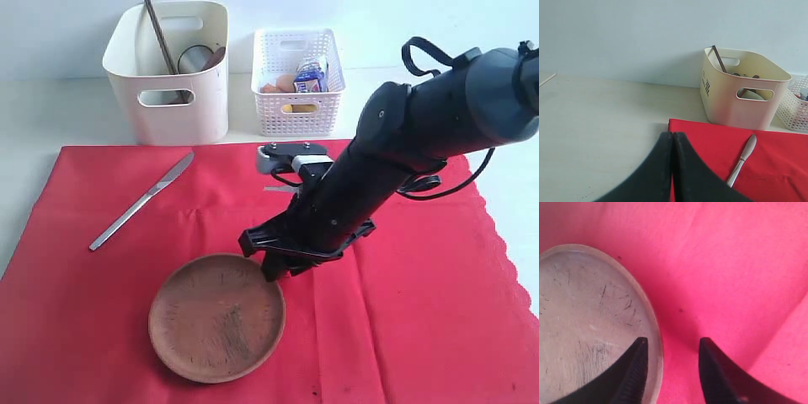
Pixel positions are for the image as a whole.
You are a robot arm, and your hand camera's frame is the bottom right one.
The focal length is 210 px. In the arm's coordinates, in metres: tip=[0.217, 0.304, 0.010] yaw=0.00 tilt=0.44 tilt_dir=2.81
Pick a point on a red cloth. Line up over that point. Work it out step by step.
Red cloth: pixel (728, 265)
Going straight down, the gripper lands at: (685, 341)
Gap right in the image ≈ 0.023 m
Gap up in the image ≈ 0.050 m
Image right, in the arm's axes = (cos(yaw), sin(yaw)) = (cos(0.00), sin(0.00)) = (1.000, 0.000)
Image up, in the arm's axes = (-sin(yaw), cos(yaw)) = (0.000, 1.000)
Move = gap right × image right + gap up × image up = 0.023 × (1.000, 0.000) + 0.050 × (0.000, 1.000) = (0.023, 0.050) m
Target = tip + move = (0.217, 0.304) + (0.023, 0.050) = (0.240, 0.354) m
Length of the move = √(0.023² + 0.050²) = 0.055 m
Lined up to begin with (within 0.02 m)? 0.055 ≥ 0.02, so no
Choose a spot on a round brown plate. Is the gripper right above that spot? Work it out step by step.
Round brown plate: pixel (585, 324)
Going straight down, the gripper lands at: (685, 341)
Gap right in the image ≈ -0.079 m
Gap up in the image ≈ 0.000 m
Image right, in the arm's axes = (cos(yaw), sin(yaw)) = (cos(0.00), sin(0.00)) = (1.000, 0.000)
Image up, in the arm's axes = (-sin(yaw), cos(yaw)) = (0.000, 1.000)
Move = gap right × image right + gap up × image up = -0.079 × (1.000, 0.000) + 0.000 × (0.000, 1.000) = (-0.079, 0.000) m
Target = tip + move = (0.217, 0.304) + (-0.079, 0.000) = (0.138, 0.304) m
Length of the move = √((-0.079)² + 0.000²) = 0.079 m
Lined up (within 0.02 m)? 0.079 ≥ 0.02, so no
